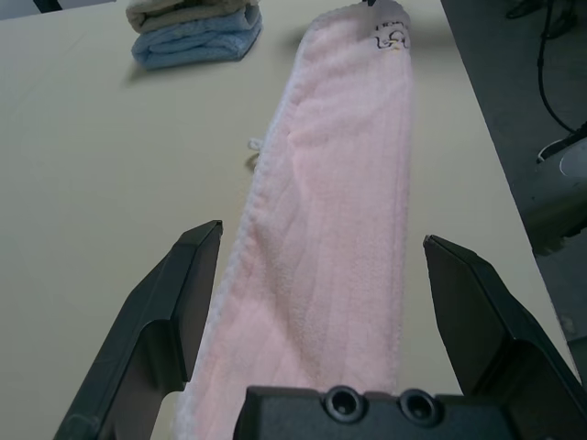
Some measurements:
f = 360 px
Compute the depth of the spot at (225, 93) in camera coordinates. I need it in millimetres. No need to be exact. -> about 381 mm
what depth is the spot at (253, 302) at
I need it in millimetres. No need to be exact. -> about 221 mm
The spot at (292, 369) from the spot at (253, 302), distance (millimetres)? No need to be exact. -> about 46 mm
